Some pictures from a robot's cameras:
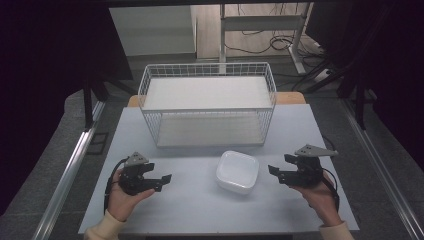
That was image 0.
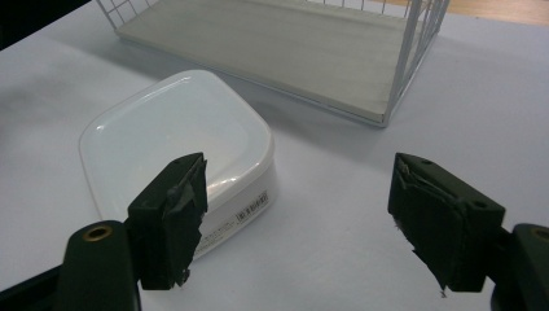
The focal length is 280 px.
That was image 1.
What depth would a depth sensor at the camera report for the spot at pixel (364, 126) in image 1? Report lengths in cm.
roughly 25.4cm

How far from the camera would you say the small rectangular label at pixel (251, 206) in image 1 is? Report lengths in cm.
roughly 19.6cm

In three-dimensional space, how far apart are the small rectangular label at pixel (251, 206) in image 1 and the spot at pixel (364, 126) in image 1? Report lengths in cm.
roughly 12.9cm

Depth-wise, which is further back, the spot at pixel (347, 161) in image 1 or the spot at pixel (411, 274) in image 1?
the spot at pixel (347, 161) in image 1

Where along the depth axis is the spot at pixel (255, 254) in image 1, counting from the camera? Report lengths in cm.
roughly 20.1cm

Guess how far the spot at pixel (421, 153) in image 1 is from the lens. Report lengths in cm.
roughly 23.0cm

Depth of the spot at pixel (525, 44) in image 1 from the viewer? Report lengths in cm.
roughly 28.4cm

